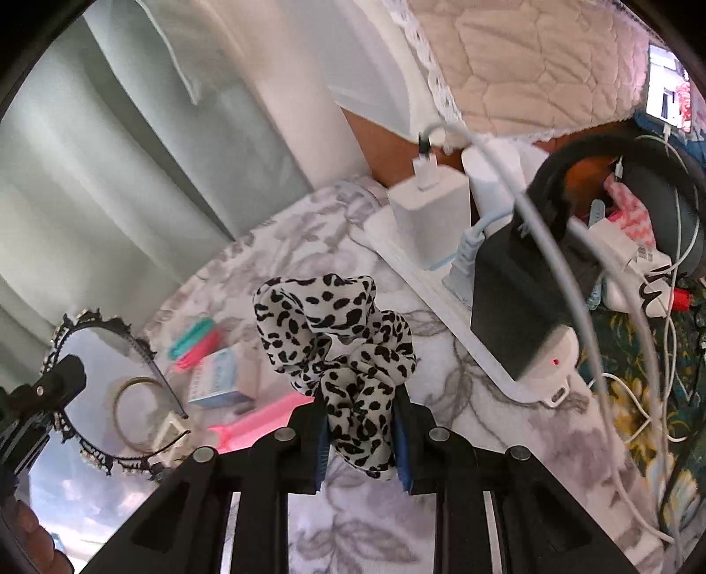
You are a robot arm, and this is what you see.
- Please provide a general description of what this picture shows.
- A black gripper holds a piece of spotted fabric above a floral-patterned cloth, surrounded by small items, cables and plugged-in electrical devices.
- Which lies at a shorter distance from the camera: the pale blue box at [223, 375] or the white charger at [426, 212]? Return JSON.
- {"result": "white charger"}
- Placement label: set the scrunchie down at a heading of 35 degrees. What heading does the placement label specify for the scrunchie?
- The label specifies a heading of 35 degrees.
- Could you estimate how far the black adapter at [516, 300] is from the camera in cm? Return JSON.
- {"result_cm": 8.0}
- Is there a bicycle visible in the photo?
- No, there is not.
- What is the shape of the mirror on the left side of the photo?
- The mirror has a rounded shape.
